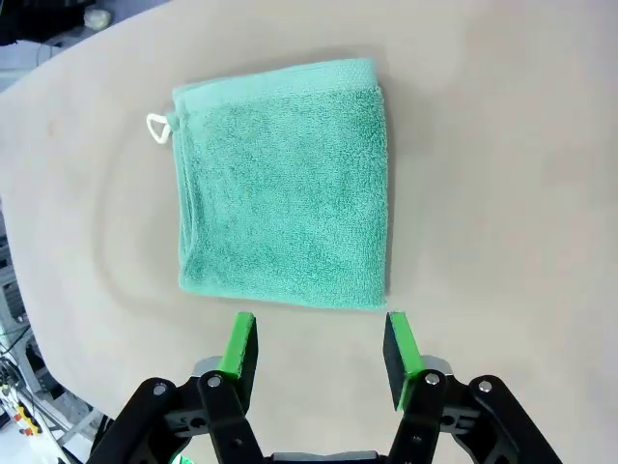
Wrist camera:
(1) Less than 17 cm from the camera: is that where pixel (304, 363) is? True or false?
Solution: False.
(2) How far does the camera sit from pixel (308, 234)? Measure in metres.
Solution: About 0.264 m from the camera.
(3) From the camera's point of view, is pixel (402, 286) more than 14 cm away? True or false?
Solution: True.
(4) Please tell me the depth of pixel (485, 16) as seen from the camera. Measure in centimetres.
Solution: It's roughly 18.2 cm from the lens.
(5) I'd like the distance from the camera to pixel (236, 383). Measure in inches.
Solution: I'd estimate 4.0 in.
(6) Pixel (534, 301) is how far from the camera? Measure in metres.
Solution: Estimated at 0.223 m.
